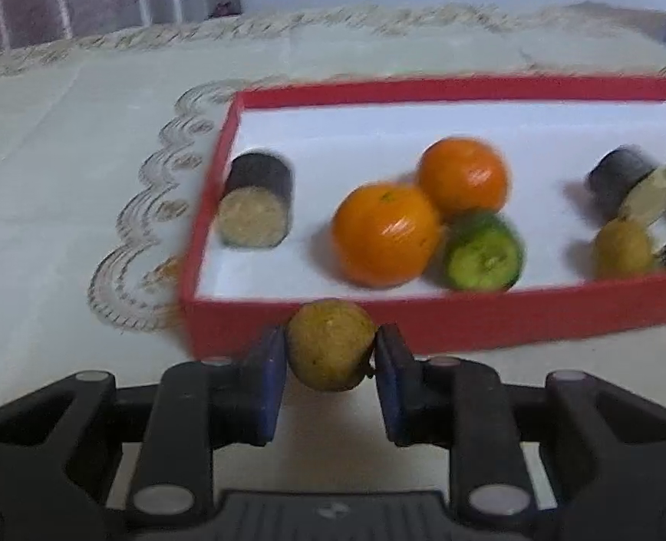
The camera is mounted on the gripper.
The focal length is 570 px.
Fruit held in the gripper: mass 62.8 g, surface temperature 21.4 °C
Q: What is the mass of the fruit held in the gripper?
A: The fruit held in the gripper has a mass of 62.8 g.
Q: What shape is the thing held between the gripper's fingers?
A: Round, like a ball
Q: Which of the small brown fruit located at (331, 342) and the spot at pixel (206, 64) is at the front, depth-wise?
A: the small brown fruit located at (331, 342)
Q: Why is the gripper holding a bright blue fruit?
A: The fruit in the gripper is not bright blue; it is yellowish brown.
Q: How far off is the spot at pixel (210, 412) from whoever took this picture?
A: ~0.096 meters
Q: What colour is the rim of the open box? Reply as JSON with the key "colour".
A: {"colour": "red"}
